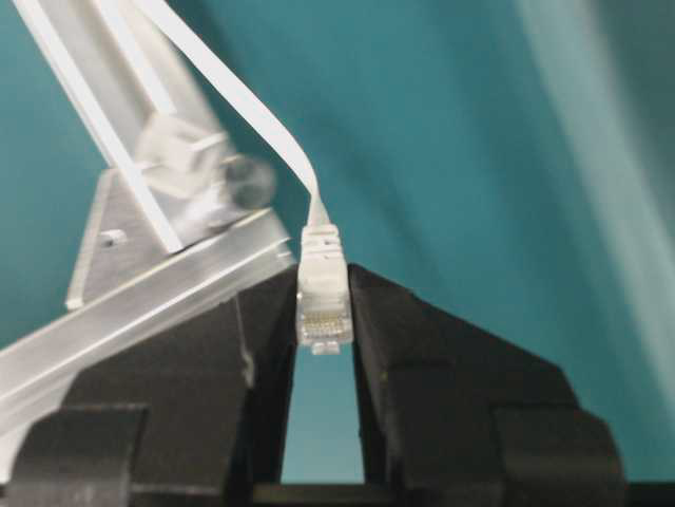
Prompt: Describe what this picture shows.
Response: A black gripper holds a white network-style plug on a flat white cable, with a blurry metal frame and a teal surface behind it.

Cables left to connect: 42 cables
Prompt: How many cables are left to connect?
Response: 42 cables

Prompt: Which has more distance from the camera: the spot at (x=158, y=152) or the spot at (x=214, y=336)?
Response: spot at (x=158, y=152)

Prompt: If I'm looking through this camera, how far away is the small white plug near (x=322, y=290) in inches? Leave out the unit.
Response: 5.6

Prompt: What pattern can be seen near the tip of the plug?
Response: A row of thin parallel lines

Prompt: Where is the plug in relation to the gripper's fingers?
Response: The plug is between the tips of the two fingers.

